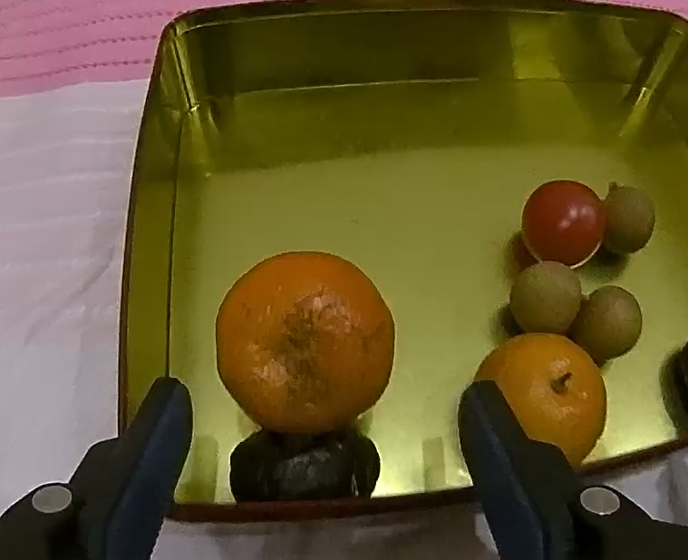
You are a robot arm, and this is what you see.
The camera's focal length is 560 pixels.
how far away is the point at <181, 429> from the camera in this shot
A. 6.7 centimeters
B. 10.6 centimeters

B. 10.6 centimeters

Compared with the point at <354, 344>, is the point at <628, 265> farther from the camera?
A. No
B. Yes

B. Yes

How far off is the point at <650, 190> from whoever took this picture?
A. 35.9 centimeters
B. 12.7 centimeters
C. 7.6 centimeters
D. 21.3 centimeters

D. 21.3 centimeters

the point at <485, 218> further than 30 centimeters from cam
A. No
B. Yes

A. No

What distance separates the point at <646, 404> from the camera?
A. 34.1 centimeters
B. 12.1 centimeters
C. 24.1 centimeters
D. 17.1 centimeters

D. 17.1 centimeters

